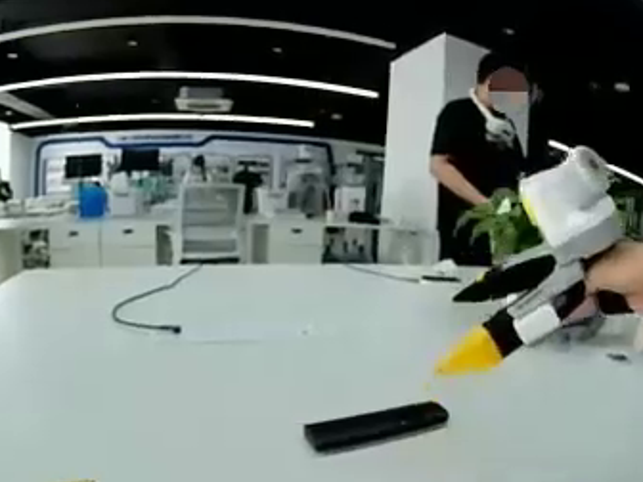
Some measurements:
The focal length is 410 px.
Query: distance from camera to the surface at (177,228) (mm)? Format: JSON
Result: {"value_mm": 2563}
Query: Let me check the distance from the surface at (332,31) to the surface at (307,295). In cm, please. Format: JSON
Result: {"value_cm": 341.2}
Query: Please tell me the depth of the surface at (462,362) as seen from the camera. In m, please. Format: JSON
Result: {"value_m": 0.312}
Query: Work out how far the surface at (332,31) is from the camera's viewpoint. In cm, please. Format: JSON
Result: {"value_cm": 352.2}
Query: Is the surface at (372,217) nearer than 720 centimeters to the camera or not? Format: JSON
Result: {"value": true}
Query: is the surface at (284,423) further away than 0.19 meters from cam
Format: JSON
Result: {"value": true}
